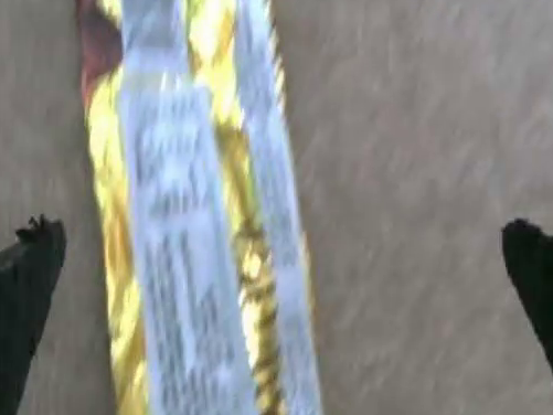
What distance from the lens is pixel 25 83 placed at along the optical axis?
0.184 meters

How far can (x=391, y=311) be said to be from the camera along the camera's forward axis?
213 millimetres

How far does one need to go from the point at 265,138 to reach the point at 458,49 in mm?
103

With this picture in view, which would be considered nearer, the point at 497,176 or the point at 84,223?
the point at 84,223

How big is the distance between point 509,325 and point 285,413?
106 mm

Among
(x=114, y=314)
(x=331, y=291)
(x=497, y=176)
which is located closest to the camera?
(x=114, y=314)

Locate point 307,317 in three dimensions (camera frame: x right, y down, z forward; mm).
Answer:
(11, 30, 195)

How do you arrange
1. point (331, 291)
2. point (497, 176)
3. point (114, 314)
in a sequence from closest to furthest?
point (114, 314)
point (331, 291)
point (497, 176)

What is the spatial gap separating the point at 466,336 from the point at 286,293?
8.1cm

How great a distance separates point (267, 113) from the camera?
20.2cm

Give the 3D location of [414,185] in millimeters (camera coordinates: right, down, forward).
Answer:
(56, -6, 227)

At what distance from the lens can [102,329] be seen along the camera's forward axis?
0.582 ft

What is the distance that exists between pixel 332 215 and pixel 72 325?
0.101 m

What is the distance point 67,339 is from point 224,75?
89 millimetres

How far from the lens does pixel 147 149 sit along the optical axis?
0.186m

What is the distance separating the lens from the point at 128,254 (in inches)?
7.01

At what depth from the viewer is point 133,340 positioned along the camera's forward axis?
0.173 meters

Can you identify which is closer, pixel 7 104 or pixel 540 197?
pixel 7 104

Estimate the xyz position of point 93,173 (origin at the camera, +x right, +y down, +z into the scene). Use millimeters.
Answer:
(-64, -9, 184)

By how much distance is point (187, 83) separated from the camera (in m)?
0.194

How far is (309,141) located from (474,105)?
0.081 m

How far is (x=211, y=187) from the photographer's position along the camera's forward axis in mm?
189

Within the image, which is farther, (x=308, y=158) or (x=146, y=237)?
(x=308, y=158)
